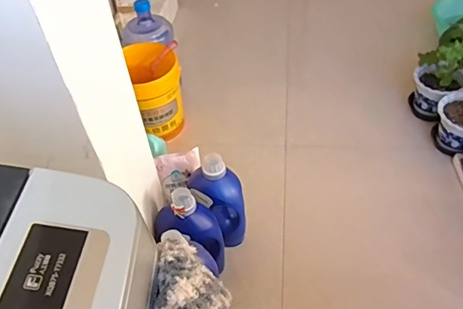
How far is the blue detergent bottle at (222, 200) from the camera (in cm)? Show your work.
Edge pixels: (201, 164), (245, 236)
Real size ≈ 23.5 cm
Apparent size = √((245 − 201)² + (236 − 164)²) = 84 px
Focal length ≈ 440 px
Distance = focal length × real size / apparent size = 440 × 23.5 / 84 = 123.1 cm
